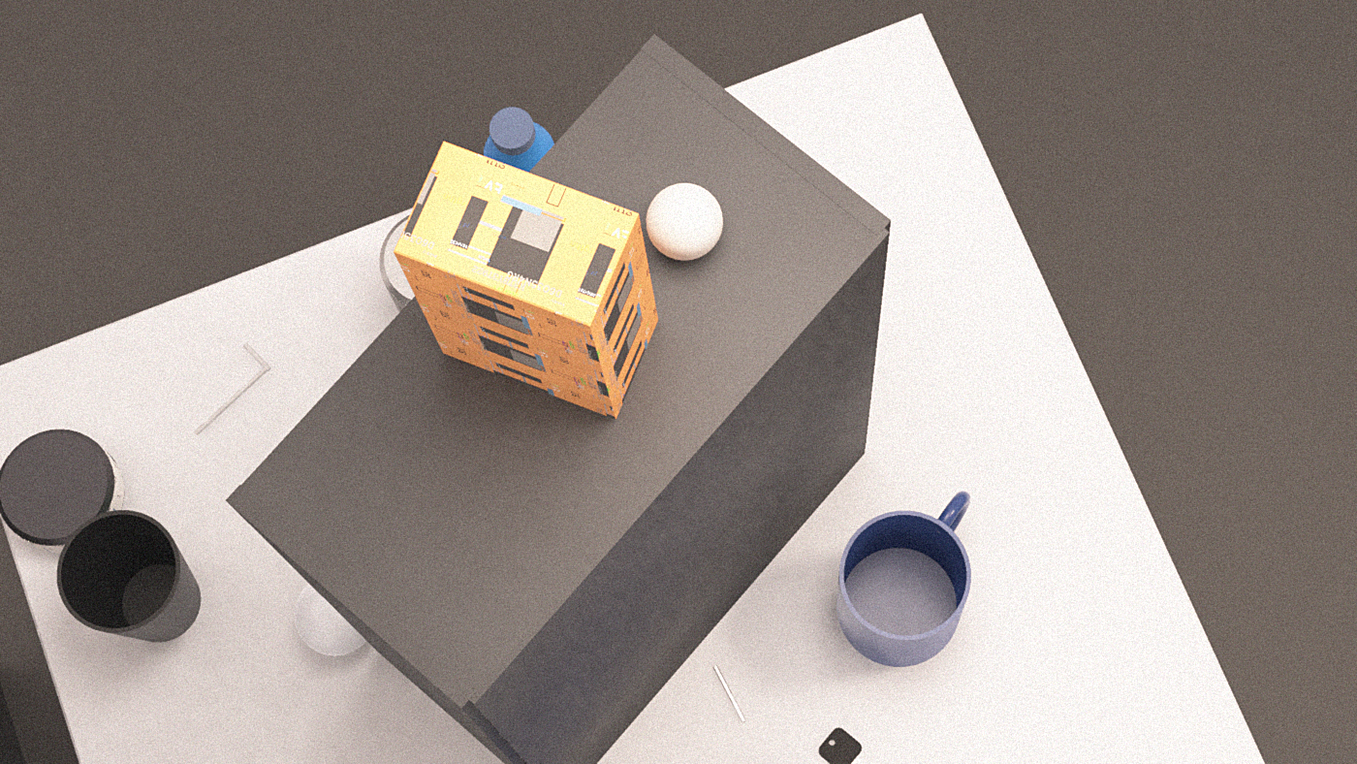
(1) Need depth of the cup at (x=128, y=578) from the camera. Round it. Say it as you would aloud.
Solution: One hundred seventy-five centimetres.
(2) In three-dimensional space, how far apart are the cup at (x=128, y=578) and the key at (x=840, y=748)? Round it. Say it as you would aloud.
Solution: Fifty-two centimetres.
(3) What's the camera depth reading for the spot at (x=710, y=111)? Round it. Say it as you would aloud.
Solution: One hundred thirty-one centimetres.
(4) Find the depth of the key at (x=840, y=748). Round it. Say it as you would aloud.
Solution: One hundred seventy centimetres.
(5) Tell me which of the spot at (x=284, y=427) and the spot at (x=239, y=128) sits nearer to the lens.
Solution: The spot at (x=284, y=427).
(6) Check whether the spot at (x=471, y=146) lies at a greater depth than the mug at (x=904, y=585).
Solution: Yes.
